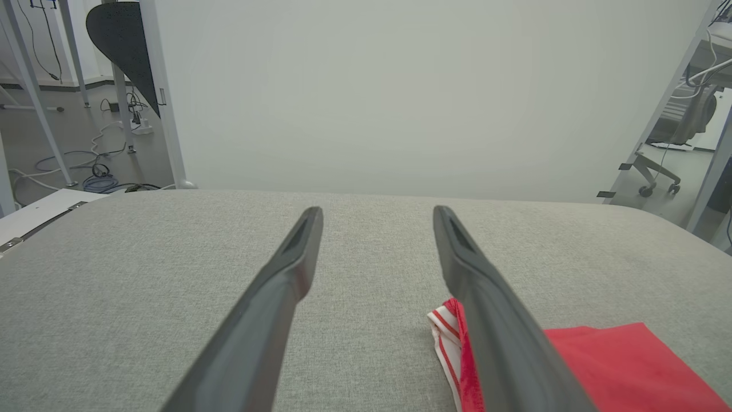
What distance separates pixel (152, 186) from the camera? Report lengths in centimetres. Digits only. 99.7
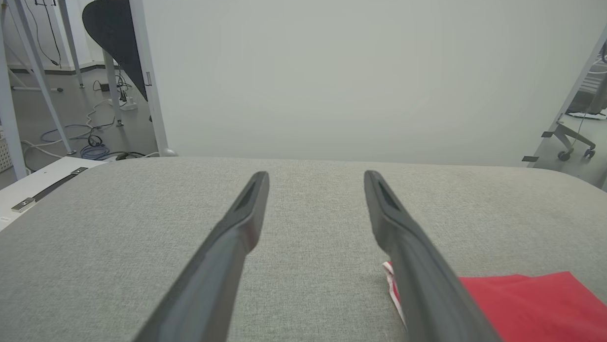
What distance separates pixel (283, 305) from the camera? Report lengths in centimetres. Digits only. 21.7
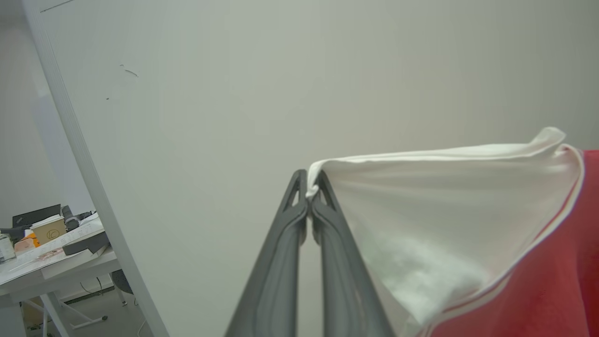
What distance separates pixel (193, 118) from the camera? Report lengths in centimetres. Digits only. 27.7
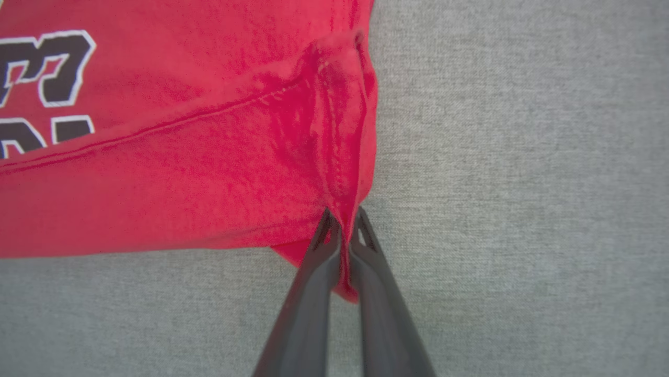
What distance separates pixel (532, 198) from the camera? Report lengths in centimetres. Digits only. 11.0
